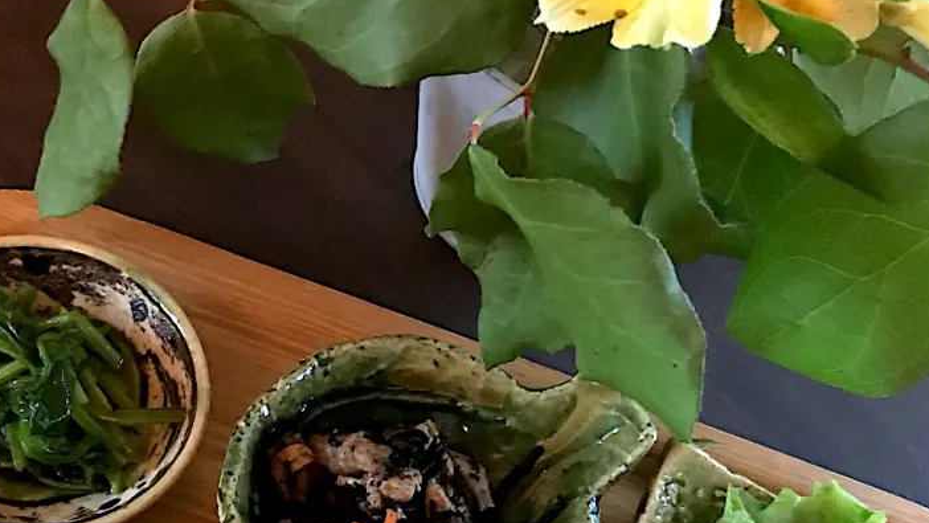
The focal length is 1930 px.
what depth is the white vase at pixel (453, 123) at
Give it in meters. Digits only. 0.551
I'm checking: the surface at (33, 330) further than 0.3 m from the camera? Yes.
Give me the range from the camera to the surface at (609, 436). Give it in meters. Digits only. 0.503
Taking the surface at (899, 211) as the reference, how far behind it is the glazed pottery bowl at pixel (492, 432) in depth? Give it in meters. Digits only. 0.110
